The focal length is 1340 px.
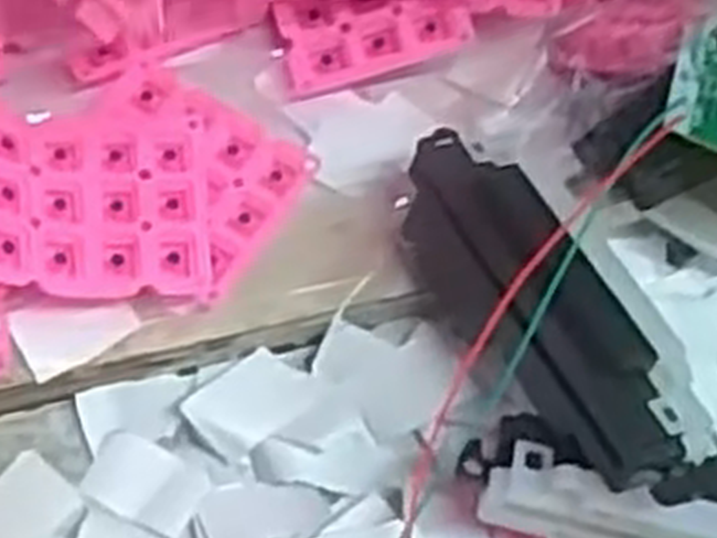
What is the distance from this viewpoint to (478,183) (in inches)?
13.06

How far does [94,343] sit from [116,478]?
0.114 feet

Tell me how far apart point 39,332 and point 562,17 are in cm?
16.6

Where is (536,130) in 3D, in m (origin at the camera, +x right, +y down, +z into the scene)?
(0.049, -0.038, 0.373)

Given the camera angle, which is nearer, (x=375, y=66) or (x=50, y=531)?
(x=50, y=531)

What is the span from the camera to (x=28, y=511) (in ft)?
1.074

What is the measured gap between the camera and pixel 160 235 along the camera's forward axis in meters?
0.332

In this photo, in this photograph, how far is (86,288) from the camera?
1.073 feet

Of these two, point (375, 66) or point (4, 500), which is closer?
point (4, 500)

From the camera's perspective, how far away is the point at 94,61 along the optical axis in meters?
0.363

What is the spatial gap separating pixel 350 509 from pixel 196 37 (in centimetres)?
14.0

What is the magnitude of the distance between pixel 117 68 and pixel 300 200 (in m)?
0.063

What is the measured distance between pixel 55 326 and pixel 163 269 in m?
0.032

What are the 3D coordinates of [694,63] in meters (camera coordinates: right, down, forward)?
(0.083, -0.051, 0.342)

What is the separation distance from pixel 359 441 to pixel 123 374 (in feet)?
0.209

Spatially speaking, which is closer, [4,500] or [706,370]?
[4,500]

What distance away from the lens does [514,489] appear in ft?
1.018

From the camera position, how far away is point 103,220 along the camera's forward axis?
0.334m

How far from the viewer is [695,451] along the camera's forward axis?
0.298m

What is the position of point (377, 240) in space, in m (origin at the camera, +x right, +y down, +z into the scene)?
(0.005, -0.008, 0.358)

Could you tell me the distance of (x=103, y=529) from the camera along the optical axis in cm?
32.6
